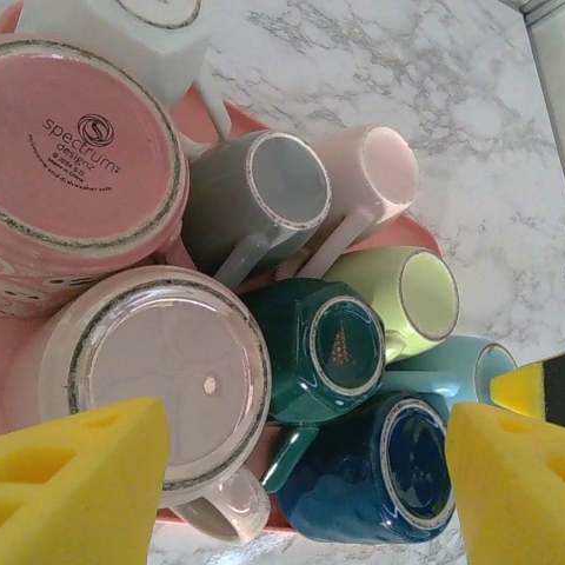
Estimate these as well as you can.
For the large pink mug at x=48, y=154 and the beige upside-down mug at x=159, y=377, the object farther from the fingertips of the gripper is the large pink mug.
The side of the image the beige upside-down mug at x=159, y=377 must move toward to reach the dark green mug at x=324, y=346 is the right.
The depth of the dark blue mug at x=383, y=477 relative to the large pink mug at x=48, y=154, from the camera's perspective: farther.
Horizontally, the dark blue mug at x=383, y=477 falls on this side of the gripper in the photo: right
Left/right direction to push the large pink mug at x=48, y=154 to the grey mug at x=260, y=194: right.
